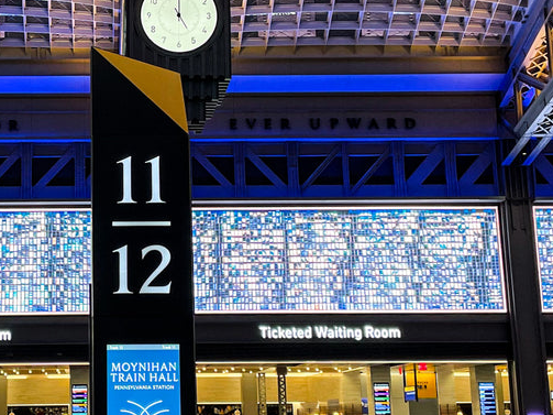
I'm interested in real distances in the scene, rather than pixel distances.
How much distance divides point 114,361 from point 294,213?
2809cm

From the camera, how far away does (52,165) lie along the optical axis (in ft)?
109

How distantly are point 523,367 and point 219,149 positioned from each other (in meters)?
13.0

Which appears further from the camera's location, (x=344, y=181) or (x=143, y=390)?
(x=344, y=181)

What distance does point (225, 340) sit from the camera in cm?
3292

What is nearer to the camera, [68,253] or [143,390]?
[143,390]

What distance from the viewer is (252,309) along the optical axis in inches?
1323

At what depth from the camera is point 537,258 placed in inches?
1394

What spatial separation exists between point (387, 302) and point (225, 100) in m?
9.10

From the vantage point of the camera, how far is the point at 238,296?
3362 centimetres

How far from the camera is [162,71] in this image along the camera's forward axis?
7433 millimetres

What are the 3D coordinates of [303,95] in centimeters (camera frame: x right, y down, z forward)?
(87, -396, 3492)

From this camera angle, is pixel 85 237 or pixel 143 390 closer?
pixel 143 390

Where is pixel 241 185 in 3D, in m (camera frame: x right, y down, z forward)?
(-1.32, -0.77, 34.34)

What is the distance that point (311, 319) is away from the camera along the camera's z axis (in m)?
33.7

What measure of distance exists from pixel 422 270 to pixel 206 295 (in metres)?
7.75

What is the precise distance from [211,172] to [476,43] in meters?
10.2

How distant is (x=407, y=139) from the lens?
1392 inches

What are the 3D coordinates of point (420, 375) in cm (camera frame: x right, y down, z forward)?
(511, 613, 3531)

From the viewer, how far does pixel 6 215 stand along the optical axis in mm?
32681

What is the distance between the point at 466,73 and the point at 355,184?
5.30 meters
